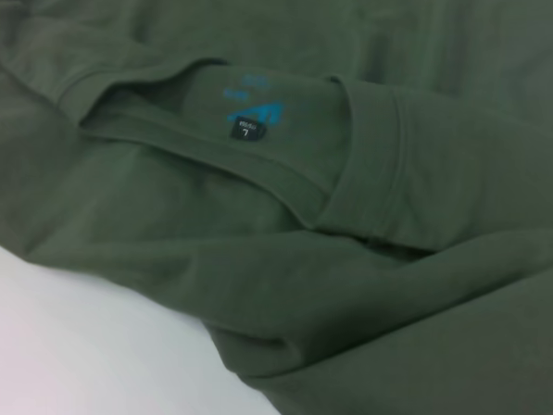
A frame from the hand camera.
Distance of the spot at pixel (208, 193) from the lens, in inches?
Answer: 11.0 inches
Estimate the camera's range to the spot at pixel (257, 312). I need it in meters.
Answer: 0.223 meters
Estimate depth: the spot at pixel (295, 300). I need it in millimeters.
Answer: 224 millimeters
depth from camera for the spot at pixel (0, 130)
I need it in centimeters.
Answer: 31.3 centimeters
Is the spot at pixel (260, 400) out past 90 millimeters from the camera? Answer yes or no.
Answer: yes
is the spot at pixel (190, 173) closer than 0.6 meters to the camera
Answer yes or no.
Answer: yes
